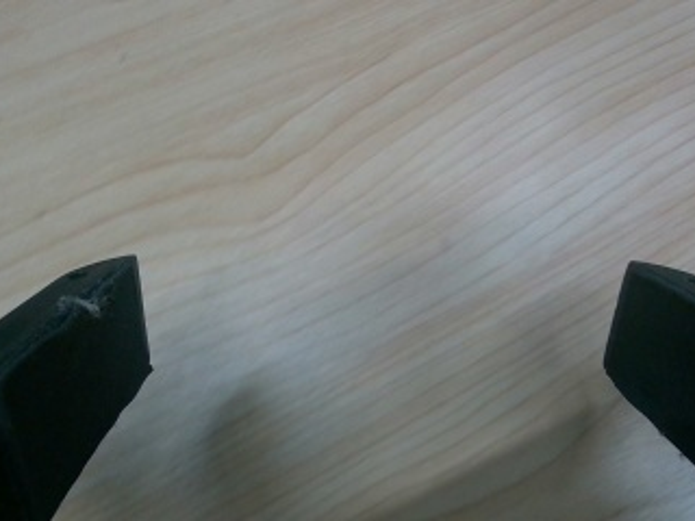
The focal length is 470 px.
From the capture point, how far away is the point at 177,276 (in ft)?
0.420

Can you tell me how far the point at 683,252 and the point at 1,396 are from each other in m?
0.136

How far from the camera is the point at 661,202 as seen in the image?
121 mm

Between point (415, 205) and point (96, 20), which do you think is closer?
point (415, 205)

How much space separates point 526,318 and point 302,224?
62 millimetres

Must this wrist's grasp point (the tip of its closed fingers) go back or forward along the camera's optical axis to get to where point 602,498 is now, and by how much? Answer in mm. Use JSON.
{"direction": "back", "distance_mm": 18}

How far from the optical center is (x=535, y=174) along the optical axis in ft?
0.424

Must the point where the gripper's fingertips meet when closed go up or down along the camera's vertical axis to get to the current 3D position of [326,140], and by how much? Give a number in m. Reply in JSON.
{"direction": "up", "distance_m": 0.039}

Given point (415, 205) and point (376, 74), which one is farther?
point (376, 74)

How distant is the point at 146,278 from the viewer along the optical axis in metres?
0.129

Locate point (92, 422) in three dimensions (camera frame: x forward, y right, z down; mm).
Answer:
(70, -39, 25)

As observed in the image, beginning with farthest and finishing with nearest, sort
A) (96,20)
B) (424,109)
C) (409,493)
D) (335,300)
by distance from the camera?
(96,20) → (424,109) → (335,300) → (409,493)

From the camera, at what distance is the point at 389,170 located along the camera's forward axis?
136 millimetres

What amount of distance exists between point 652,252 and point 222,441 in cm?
11.1

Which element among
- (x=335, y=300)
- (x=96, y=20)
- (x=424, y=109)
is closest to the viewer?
(x=335, y=300)

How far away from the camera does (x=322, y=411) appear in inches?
4.21

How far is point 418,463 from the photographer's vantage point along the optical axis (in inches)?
3.93

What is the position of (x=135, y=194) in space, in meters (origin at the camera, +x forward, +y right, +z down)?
(0.143, -0.065, -0.020)

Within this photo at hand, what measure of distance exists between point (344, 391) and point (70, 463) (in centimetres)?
5.8

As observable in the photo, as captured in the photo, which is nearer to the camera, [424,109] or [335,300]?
[335,300]

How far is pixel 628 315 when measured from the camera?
82 mm

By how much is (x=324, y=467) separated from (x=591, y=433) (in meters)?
0.056

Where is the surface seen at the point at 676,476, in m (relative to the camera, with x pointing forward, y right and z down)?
(0.094, 0.064, 0.042)

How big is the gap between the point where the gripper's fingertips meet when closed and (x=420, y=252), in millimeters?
17

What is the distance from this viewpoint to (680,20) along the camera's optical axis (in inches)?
5.85

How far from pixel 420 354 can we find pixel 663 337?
49 mm

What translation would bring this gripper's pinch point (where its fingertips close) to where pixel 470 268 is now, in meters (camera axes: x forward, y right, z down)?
(0.007, 0.024, 0.000)
